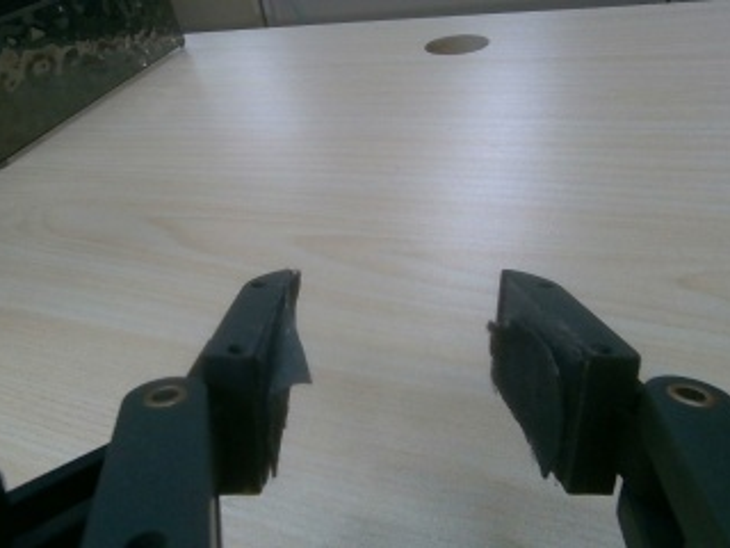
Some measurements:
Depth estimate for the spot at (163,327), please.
~200mm
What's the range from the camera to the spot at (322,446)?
~152mm
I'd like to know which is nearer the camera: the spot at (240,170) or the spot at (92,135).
the spot at (240,170)
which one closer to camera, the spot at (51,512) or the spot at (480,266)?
the spot at (51,512)
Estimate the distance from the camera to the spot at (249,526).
~135mm
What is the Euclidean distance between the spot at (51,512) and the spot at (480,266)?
~173mm
